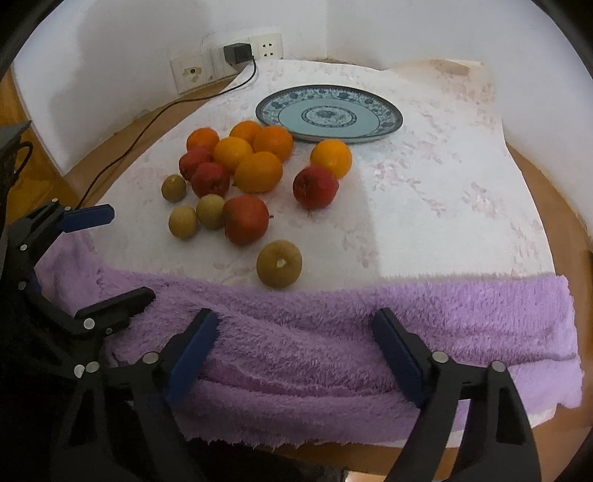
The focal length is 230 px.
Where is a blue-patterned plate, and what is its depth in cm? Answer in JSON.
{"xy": [315, 112], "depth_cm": 25.2}
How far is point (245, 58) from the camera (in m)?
0.336
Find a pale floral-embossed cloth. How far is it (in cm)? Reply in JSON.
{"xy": [433, 200], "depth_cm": 17.0}
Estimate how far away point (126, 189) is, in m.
0.208
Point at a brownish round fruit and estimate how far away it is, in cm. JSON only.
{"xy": [278, 265], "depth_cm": 12.0}
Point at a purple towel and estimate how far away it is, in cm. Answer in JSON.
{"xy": [295, 369], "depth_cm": 9.3}
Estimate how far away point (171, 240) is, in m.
0.162
